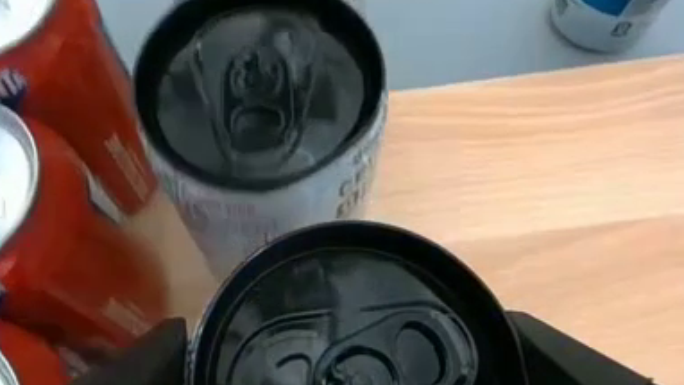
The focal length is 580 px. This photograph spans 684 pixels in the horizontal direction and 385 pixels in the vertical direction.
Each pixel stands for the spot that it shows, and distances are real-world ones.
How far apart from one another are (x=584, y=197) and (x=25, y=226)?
0.25 m

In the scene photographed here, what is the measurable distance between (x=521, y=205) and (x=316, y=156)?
191 millimetres

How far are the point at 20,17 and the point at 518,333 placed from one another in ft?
0.56

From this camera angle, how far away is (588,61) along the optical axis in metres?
0.38

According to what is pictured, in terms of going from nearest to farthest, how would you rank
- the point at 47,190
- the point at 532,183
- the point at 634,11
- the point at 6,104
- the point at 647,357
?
the point at 47,190 → the point at 6,104 → the point at 647,357 → the point at 532,183 → the point at 634,11

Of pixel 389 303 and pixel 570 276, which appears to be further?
pixel 570 276

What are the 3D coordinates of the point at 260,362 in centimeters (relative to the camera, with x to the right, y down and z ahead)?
(-1.4, 3.0, 9.8)

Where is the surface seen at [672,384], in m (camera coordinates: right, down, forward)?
(0.140, 0.083, 0.260)

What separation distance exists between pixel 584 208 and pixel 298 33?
0.673ft

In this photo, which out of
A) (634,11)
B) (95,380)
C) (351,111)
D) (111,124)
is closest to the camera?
(95,380)

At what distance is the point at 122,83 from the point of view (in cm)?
22.4

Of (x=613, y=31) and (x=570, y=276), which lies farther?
(x=613, y=31)

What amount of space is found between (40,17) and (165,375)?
0.14 m

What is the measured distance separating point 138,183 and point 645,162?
0.802ft

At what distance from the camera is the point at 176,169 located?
0.12 metres

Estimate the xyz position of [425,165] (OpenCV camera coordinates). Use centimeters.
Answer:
(4.0, -1.3, 29.7)

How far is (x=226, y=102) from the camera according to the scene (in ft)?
0.42

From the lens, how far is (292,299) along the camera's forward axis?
0.10 m

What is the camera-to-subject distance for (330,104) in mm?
128

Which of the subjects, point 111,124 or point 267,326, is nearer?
point 267,326

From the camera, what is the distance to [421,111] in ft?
1.02

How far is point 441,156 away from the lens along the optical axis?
29.9 centimetres

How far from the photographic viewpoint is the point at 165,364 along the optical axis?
8.4 cm
